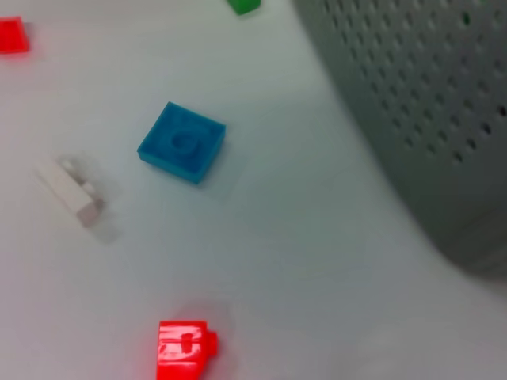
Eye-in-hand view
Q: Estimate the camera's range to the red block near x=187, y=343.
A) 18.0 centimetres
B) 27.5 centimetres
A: A
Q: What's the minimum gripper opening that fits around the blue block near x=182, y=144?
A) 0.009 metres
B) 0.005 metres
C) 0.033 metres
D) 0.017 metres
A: C
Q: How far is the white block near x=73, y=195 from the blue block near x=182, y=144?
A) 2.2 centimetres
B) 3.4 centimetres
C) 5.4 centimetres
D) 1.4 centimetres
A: C
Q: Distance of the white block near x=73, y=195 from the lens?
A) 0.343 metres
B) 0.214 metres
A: B
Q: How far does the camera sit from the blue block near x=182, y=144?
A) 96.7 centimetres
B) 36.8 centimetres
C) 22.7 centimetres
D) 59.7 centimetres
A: C
